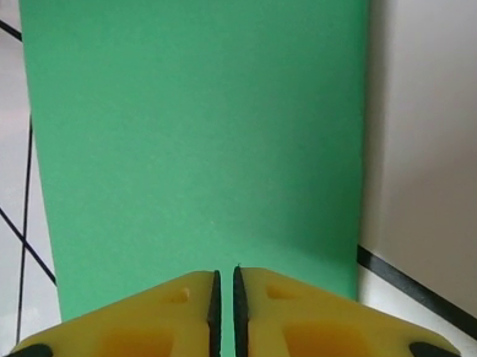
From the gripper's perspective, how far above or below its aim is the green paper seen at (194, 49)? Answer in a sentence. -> The up/down move of the end effector in its own frame that lines it up with the green paper seen at (194, 49) is 0.035 m up.
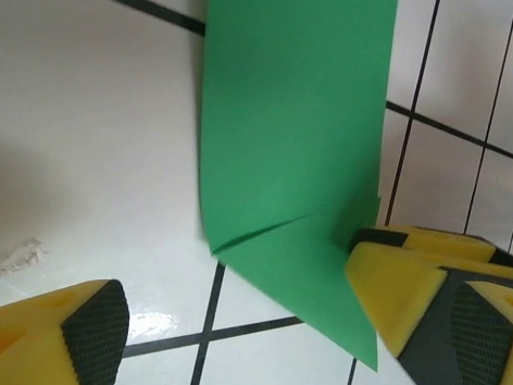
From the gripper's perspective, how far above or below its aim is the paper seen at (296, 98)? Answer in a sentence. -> The up/down move of the end effector in its own frame that lines it up with the paper seen at (296, 98) is 0.017 m up.
